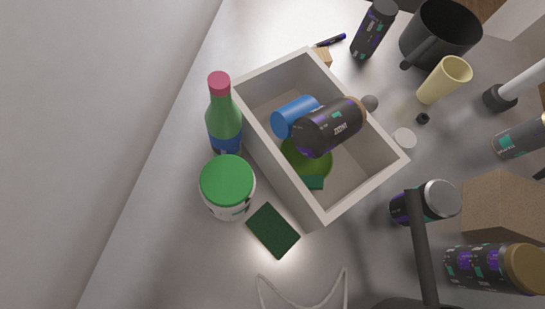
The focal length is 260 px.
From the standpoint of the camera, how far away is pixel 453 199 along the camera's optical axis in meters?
0.427

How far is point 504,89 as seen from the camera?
2.088ft

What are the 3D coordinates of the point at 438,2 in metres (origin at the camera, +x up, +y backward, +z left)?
(0.407, -0.687, -0.445)

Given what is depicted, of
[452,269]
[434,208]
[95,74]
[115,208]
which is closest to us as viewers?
[95,74]

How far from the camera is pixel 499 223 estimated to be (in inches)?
17.96

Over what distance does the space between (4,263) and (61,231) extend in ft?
0.269

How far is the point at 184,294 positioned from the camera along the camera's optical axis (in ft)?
1.427

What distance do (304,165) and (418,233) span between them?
9.40 inches

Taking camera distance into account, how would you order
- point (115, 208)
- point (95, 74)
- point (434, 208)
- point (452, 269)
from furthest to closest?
1. point (115, 208)
2. point (452, 269)
3. point (434, 208)
4. point (95, 74)

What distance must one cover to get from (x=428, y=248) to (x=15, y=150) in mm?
551

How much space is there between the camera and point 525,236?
45.3 centimetres

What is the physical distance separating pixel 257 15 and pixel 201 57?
0.213 meters

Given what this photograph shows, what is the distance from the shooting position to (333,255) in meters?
0.488

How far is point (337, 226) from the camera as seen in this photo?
1.672ft

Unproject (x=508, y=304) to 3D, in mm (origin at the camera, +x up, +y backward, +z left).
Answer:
(-286, -490, -450)

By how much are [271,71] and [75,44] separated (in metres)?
0.305

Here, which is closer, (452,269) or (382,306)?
(382,306)

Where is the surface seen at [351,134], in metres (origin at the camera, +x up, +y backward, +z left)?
(0.034, -0.448, -0.138)

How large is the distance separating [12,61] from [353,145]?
1.724 feet

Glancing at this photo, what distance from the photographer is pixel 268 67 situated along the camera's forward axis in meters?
0.491

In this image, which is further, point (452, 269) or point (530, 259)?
point (452, 269)

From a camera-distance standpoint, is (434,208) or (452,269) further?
(452,269)

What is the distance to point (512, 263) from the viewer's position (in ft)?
1.238
